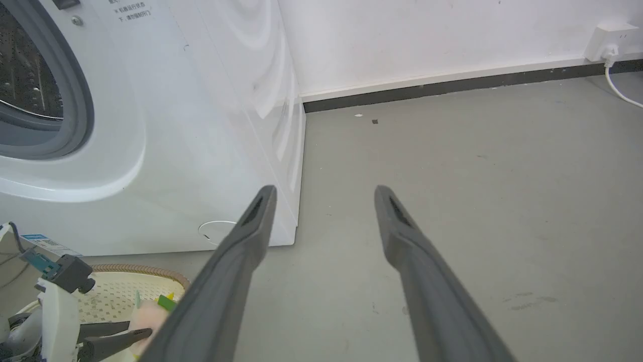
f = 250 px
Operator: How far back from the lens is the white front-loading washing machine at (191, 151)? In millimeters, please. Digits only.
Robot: 310
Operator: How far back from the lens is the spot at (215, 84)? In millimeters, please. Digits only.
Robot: 257
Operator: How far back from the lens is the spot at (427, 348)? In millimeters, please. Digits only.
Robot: 62
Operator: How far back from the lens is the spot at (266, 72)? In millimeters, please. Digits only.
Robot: 442
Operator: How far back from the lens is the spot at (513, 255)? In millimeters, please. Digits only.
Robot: 447
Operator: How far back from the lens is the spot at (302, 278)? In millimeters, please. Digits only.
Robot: 490
